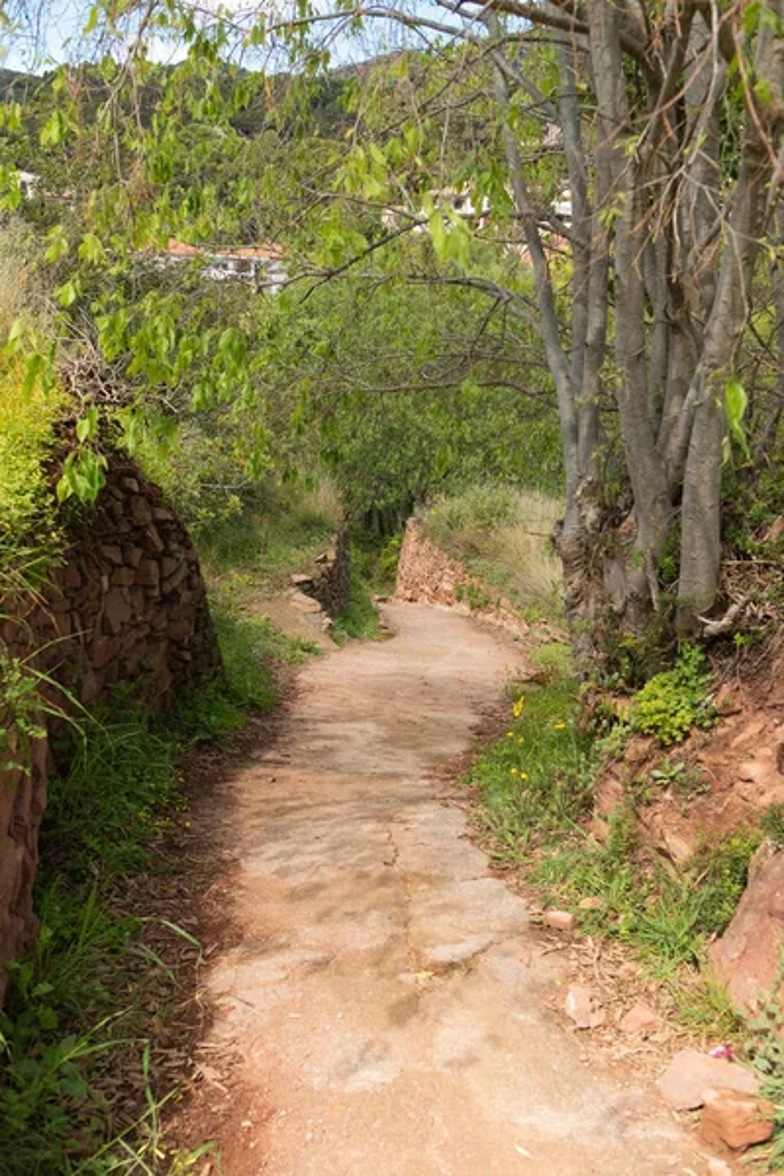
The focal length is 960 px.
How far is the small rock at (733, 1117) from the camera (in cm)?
283.2
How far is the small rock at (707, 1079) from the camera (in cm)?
305.7
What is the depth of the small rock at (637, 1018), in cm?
343.9
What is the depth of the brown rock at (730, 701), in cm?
426.6
